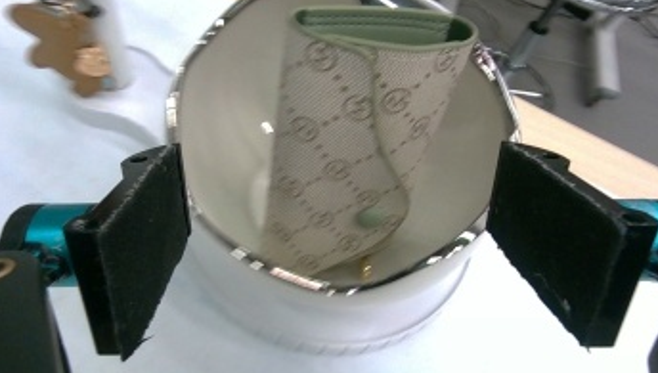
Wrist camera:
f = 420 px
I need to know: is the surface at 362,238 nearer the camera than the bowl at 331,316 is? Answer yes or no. Yes
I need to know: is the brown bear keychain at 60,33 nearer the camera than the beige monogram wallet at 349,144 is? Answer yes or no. No
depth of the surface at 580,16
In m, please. 1.833 meters
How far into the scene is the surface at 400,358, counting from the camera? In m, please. 0.202 meters
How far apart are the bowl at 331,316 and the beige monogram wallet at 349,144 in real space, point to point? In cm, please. 9.6 centimeters
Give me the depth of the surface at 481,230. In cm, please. 13.9 centimeters
